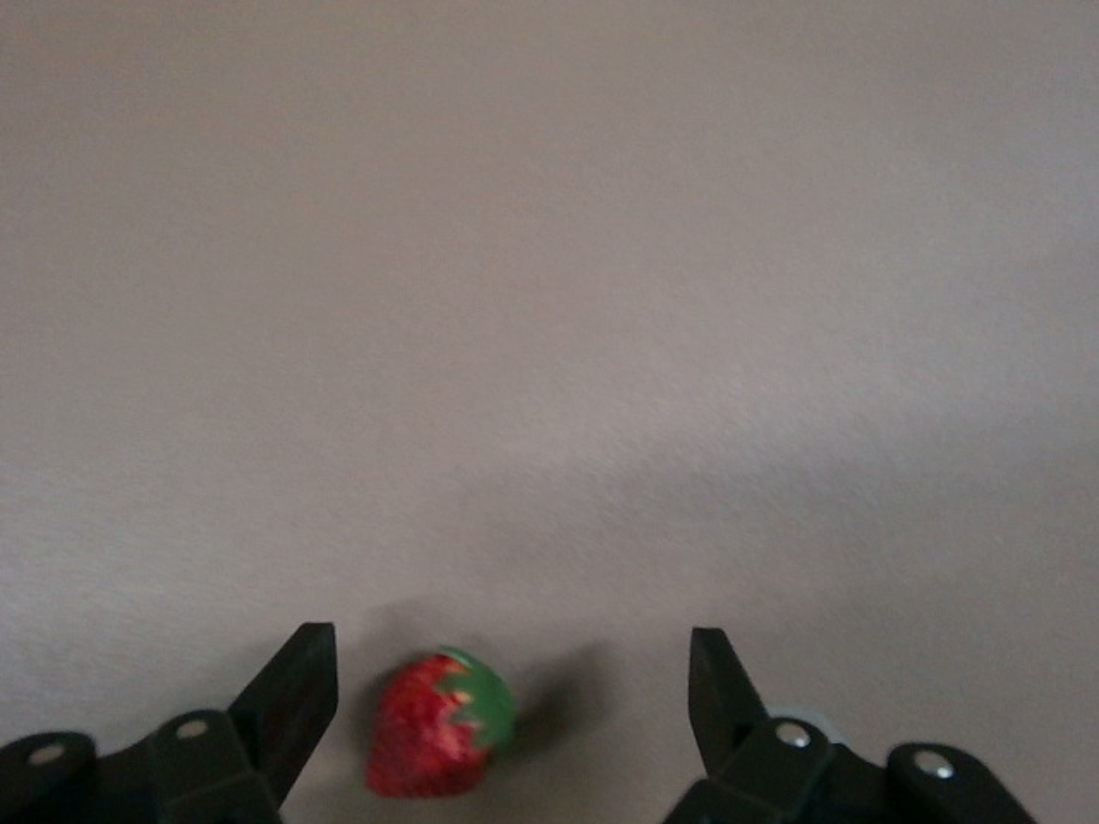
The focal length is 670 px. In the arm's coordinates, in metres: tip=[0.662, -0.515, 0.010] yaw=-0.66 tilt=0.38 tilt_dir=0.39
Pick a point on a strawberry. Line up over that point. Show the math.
Strawberry: at (443, 716)
Going straight down, the gripper lands at: (507, 664)
Offset right in the picture ≈ -0.016 m
Offset up in the picture ≈ -0.009 m
Picture right, in the arm's axes = (cos(yaw), sin(yaw)) = (cos(-0.66), sin(-0.66)) = (0.790, -0.613)
Picture up, in the arm's axes = (-sin(yaw), cos(yaw)) = (0.613, 0.790)
Move = offset right × picture right + offset up × picture up = -0.016 × (0.790, -0.613) + (-0.009) × (0.613, 0.790) = (-0.018, 0.003) m
New position = tip + move = (0.662, -0.515) + (-0.018, 0.003) = (0.644, -0.512) m
Length of the move = √((-0.018)² + 0.003²) = 0.018 m
Lined up before moving (within 0.02 m)? 0.018 < 0.02, so yes
